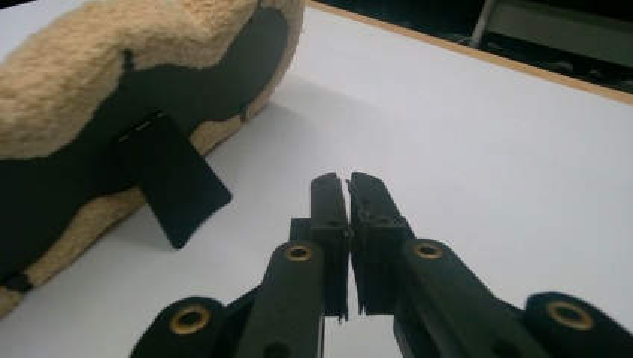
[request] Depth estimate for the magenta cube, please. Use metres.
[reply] No magenta cube in view, so I can't say.
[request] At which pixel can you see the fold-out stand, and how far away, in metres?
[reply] (175, 185), 0.208 m
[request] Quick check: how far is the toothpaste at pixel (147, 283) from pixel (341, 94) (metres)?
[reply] No toothpaste in view, so I can't say.
